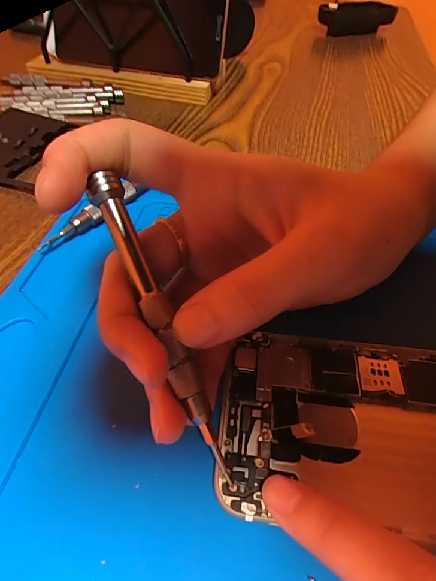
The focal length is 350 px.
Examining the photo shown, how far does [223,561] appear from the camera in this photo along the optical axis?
0.332 ft

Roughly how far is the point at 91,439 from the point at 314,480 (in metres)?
0.076

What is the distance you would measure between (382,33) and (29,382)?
0.618m

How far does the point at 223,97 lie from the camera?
0.322 m

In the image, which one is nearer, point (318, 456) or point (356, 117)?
point (318, 456)

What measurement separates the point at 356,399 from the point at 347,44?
513 mm

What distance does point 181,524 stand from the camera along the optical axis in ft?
0.349

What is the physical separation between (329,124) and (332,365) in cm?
23.6

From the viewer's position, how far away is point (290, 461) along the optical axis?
0.389 feet

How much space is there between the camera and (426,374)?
13.7 centimetres

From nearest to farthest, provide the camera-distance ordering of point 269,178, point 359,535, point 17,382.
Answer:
1. point 359,535
2. point 269,178
3. point 17,382

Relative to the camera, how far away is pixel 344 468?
117 mm

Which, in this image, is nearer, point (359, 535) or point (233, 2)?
point (359, 535)

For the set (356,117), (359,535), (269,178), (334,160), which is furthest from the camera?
(356,117)

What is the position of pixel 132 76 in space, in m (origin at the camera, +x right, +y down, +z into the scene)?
(-0.076, -0.188, 0.308)

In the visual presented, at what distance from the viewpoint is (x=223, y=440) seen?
11.8 cm

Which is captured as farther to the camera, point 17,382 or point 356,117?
point 356,117

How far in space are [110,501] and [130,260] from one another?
0.250 ft

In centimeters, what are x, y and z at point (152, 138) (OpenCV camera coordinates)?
(-2.1, -4.8, 10.9)

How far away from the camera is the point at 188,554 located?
0.335 feet

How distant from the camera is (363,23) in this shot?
48.1 cm

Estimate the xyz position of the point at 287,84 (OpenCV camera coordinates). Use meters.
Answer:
(0.069, -0.203, 0.344)
